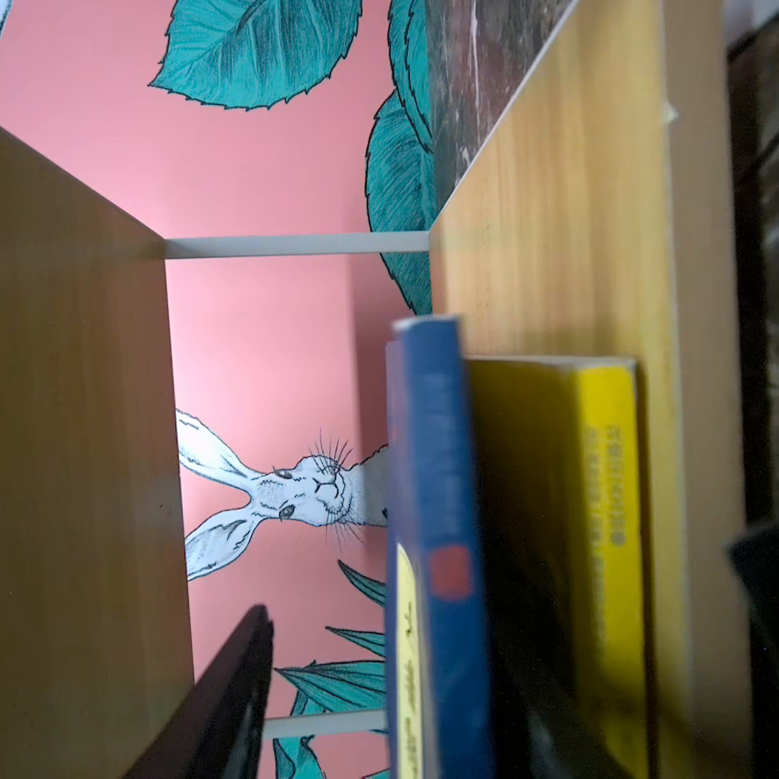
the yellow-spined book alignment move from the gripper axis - right by 3.7 centimetres, then up by 4.3 centimetres
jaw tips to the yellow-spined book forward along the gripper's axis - 1.4 centimetres
